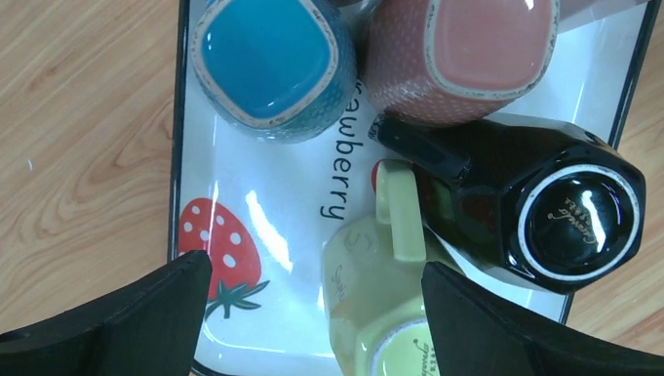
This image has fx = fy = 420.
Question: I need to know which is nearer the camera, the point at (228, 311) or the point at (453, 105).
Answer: The point at (453, 105)

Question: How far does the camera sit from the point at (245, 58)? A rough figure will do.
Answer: 16 cm

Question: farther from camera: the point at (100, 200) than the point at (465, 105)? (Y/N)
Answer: Y

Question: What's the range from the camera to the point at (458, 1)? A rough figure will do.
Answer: 16 cm

